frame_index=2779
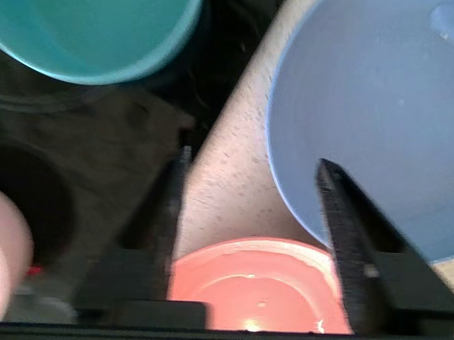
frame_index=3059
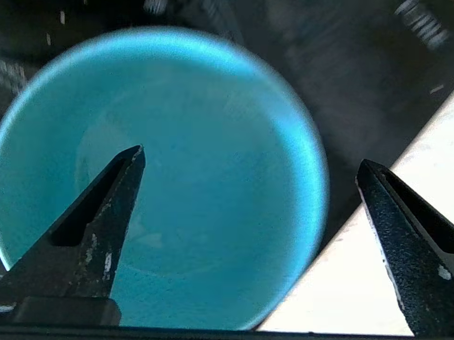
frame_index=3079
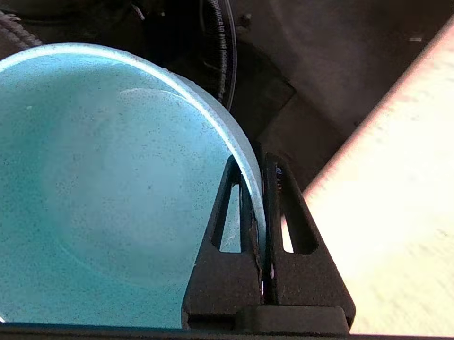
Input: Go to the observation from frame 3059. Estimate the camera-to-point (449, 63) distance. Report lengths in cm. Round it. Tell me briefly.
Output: It's roughly 17 centimetres from the lens.
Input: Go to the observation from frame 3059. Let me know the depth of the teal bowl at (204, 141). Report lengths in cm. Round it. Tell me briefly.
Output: Close to 15 centimetres.
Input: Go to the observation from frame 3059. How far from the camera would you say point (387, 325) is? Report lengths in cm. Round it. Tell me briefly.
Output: That's 19 centimetres.
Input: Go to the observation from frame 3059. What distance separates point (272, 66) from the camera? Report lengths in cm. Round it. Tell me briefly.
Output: Its depth is about 16 centimetres.
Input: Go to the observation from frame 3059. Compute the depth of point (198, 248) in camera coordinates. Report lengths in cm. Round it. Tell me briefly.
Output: It's roughly 16 centimetres from the lens.
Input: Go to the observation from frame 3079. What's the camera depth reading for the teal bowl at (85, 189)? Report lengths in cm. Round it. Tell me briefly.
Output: Roughly 18 centimetres from the viewpoint.
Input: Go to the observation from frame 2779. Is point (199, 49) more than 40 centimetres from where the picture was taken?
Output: No.
